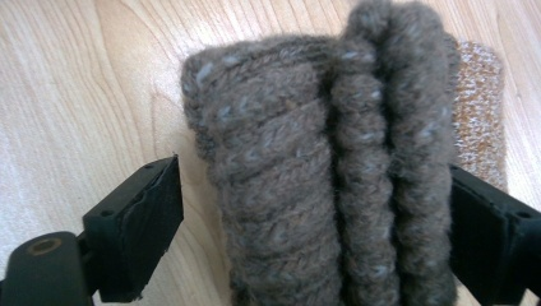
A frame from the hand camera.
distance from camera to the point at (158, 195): 3.1 inches
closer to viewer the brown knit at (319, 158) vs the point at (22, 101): the brown knit at (319, 158)
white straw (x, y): not in the image
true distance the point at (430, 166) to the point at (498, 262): 1.0 inches
